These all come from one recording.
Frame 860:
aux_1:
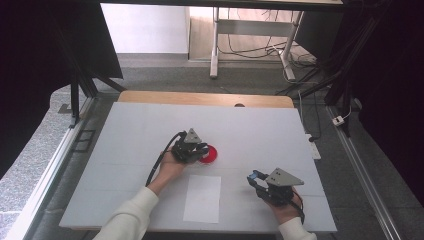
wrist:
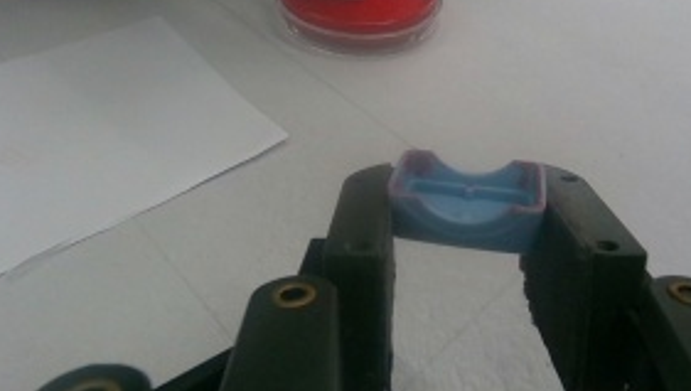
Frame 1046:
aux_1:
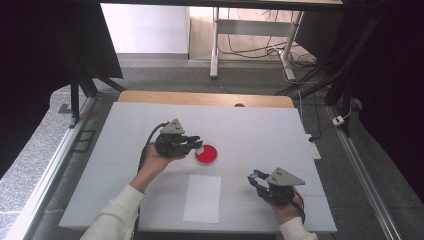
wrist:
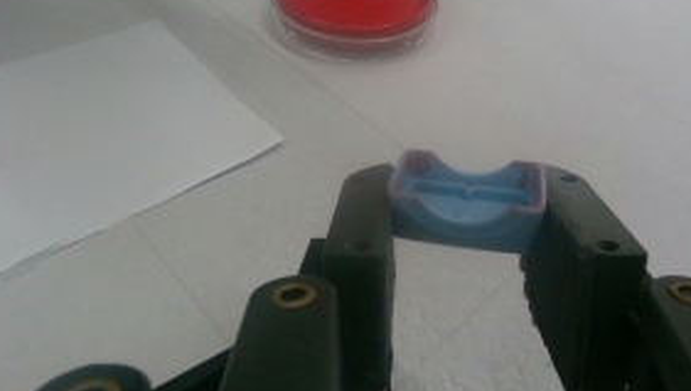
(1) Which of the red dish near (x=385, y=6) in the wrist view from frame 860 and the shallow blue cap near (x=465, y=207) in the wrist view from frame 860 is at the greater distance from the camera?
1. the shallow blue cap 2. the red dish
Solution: 2
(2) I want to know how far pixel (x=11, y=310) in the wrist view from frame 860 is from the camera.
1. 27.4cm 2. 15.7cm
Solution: 2
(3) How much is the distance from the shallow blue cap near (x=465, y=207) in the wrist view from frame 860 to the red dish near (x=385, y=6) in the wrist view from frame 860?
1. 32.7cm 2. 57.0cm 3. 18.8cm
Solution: 3
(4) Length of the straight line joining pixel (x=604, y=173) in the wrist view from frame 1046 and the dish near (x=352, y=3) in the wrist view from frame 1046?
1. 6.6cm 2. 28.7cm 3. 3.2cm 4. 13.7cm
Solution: 4
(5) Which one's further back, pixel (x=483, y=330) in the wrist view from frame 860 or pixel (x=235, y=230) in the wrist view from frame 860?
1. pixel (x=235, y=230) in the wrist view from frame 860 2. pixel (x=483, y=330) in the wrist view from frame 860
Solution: 1
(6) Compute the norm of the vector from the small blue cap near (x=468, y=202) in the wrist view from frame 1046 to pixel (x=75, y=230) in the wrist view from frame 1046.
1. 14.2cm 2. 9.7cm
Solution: 1
